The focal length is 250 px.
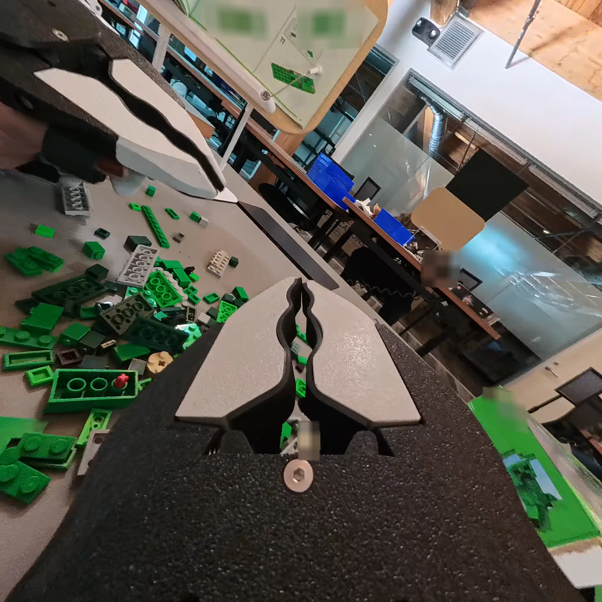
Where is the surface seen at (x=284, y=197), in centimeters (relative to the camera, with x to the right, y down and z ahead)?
(-15.9, -99.7, 243.9)

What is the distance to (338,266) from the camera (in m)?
3.908

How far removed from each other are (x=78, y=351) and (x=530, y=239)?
13.582 ft

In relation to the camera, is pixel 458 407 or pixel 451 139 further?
pixel 451 139

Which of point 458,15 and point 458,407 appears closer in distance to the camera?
point 458,407

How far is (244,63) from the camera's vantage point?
35.1cm

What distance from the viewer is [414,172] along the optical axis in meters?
3.442

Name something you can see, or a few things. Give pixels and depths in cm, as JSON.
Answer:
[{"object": "stand", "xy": [253, 85], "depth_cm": 34.6}]

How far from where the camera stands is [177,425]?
6.2 cm

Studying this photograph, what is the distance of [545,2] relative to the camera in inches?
100.04

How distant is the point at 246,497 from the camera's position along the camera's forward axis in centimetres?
4.6

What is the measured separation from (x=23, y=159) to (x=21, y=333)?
0.397ft

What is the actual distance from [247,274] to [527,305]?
158.44 inches

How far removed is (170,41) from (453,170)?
157.10 inches

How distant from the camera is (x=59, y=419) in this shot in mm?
110

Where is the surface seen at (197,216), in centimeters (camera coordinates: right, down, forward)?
(-13.1, -10.7, 32.0)

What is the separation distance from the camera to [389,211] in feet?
11.995

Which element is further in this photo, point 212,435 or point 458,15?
point 458,15
